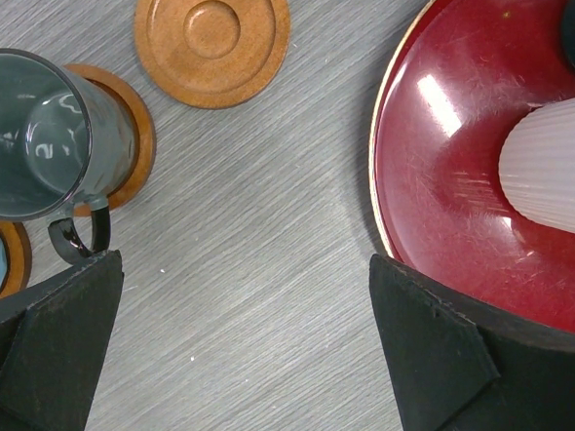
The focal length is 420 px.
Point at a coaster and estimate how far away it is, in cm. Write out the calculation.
Pixel: (212, 60)
Edge pixels: (135, 40), (287, 40)
Size in pixels = 287 − 135 = 152 px
Actual size ≈ 10.6 cm
Distance = focal length × actual size / size in pixels = 420 × 10.6 / 152 = 29.3 cm
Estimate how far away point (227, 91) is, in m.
0.297
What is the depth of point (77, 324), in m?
0.112
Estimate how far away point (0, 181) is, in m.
0.255
